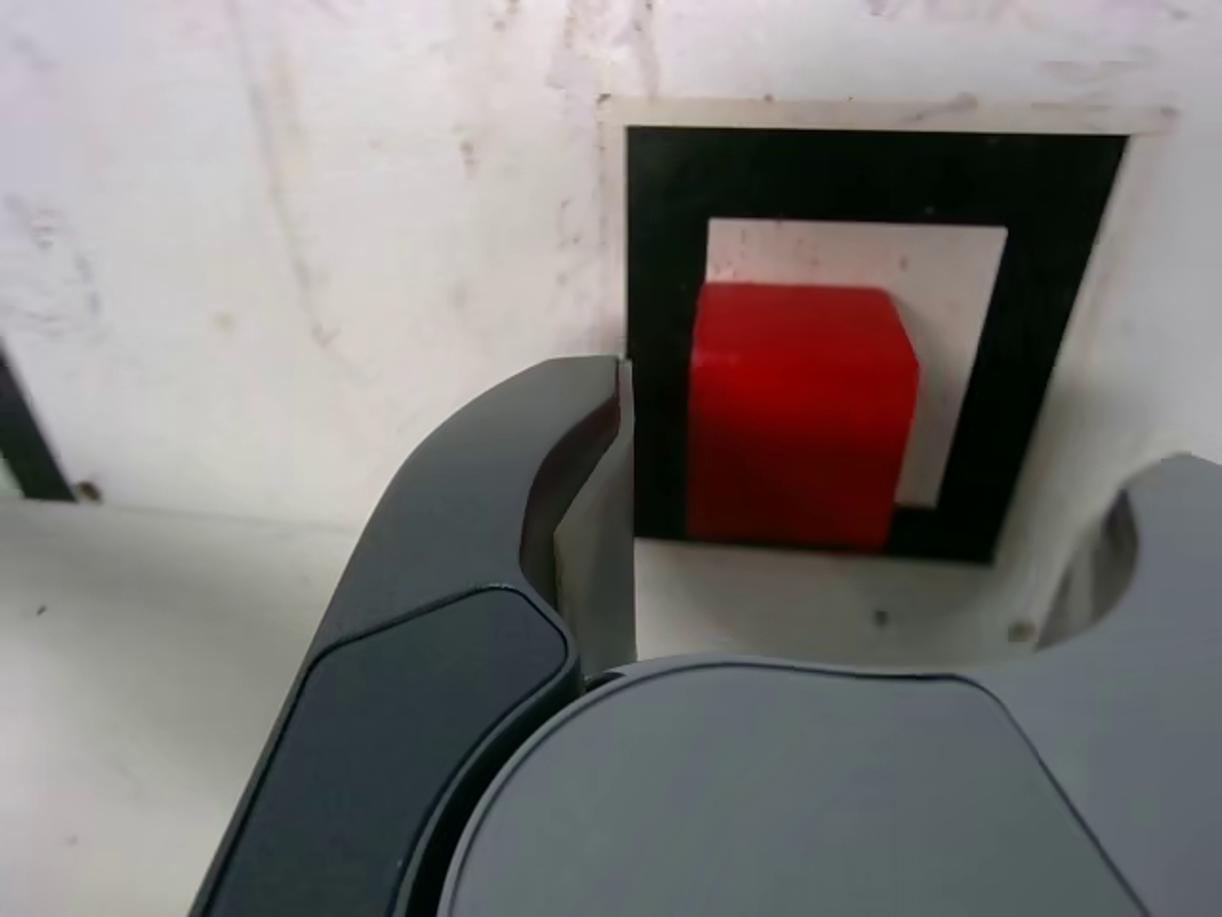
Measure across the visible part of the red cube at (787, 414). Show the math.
Actual size ≈ 3.8 cm
Endpoints: (688, 410), (909, 421)
Apparent size = sqrt((909 - 688)^2 + (421 - 410)^2) = 221 px
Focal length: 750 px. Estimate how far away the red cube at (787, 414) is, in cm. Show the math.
Distance = focal length * actual size / apparent size = 750 * 3.8 / 221 = 12.9 cm
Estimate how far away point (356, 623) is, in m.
0.075
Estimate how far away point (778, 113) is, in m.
0.147
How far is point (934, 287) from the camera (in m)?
0.161
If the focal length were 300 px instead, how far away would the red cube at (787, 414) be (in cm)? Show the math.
Distance = focal length * actual size / apparent size = 300 * 3.8 / 221 = 5.2 cm
